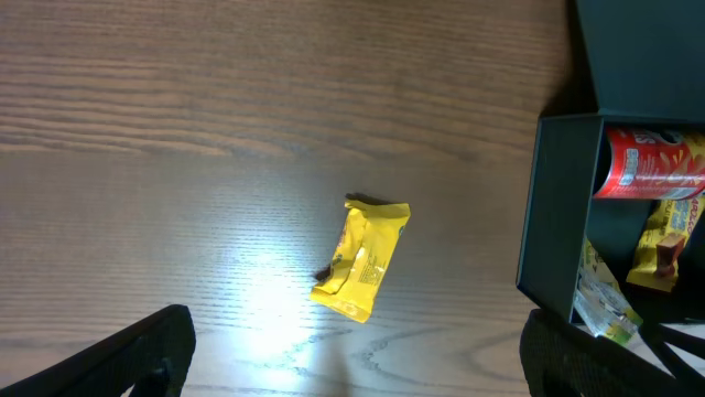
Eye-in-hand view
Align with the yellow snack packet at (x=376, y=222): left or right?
Right
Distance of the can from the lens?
Around 0.298 m
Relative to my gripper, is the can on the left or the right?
Right
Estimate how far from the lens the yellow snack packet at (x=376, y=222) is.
Around 0.331 m
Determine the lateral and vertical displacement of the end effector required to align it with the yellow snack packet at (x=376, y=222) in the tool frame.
Right 0.019 m, down 0.092 m
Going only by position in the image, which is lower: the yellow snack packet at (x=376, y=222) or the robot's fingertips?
The robot's fingertips
